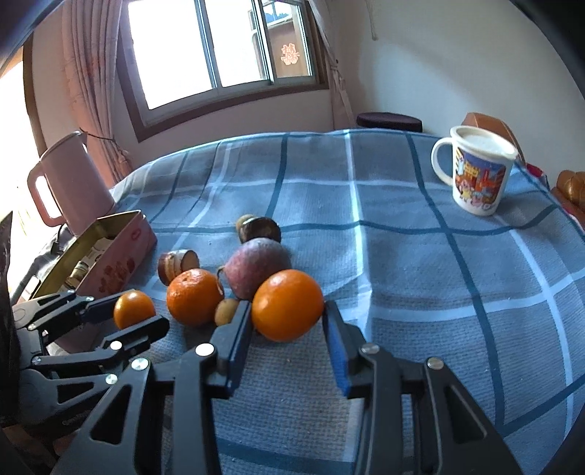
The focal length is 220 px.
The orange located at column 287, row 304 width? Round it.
4 centimeters
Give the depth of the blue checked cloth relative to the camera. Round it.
16 centimeters
